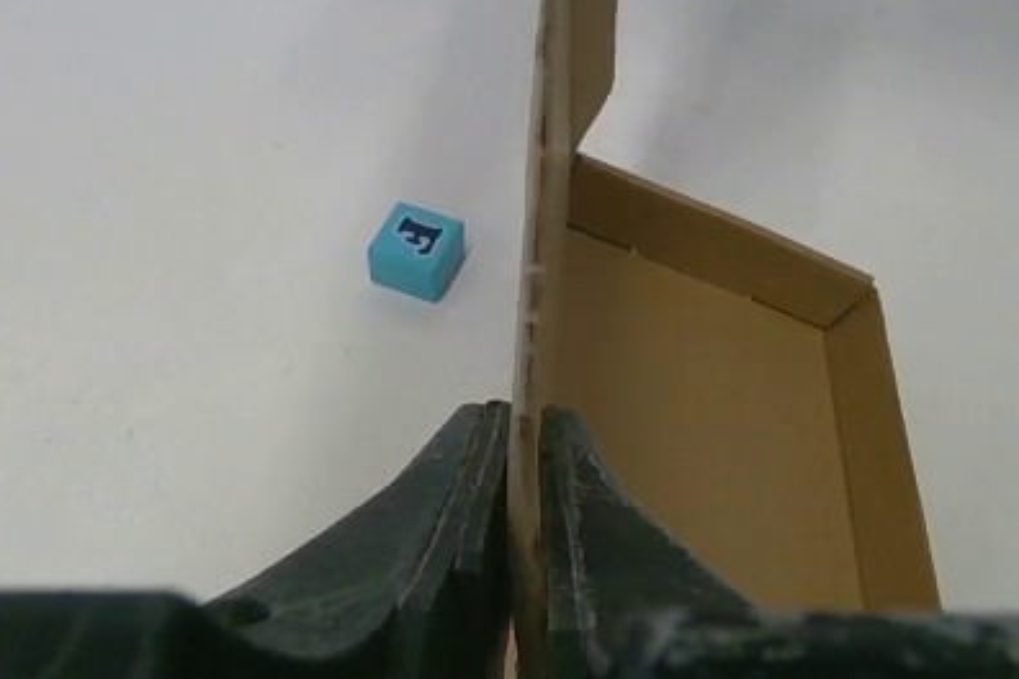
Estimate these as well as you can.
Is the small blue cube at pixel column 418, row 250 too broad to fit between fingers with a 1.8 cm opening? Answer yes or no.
yes
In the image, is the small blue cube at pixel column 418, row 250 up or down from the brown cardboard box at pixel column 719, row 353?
up
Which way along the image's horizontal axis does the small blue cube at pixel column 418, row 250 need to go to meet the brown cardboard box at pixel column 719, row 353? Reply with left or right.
right
